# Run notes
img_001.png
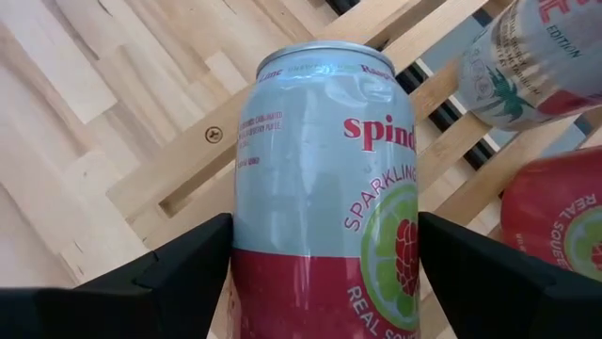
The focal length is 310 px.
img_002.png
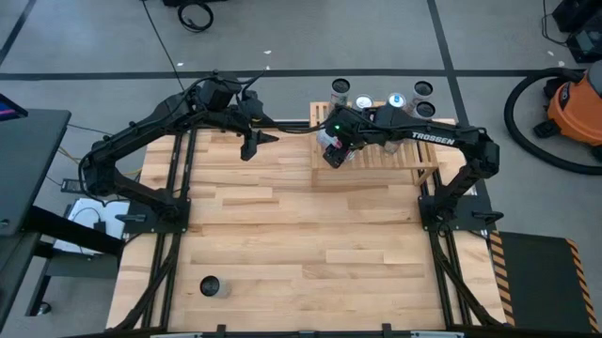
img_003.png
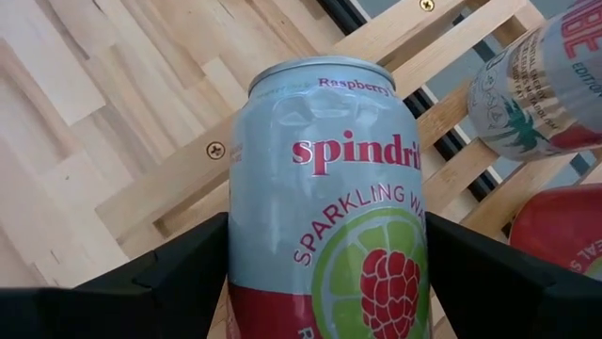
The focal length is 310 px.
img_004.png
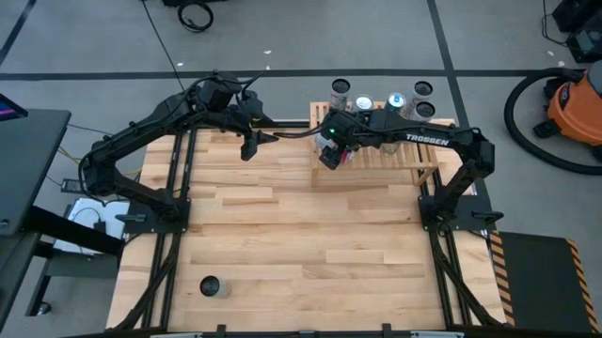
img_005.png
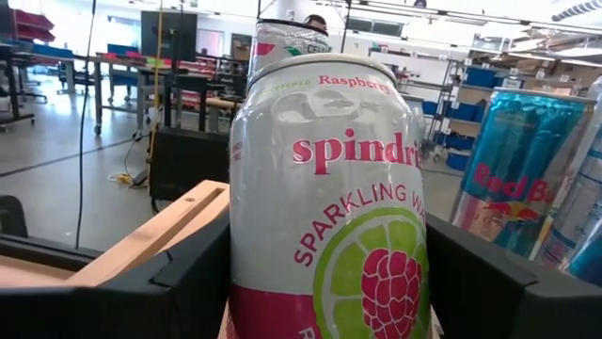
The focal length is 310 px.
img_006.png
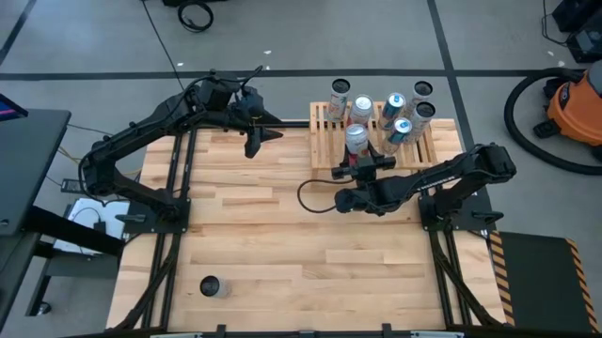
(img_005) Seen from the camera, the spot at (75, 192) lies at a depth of 202.3 cm.
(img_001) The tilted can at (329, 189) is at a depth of 8.4 cm.
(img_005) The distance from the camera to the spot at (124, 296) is 4.6 cm.
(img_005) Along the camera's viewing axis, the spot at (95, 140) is 294.0 cm out.
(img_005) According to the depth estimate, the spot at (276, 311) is 7.4 cm from the camera.
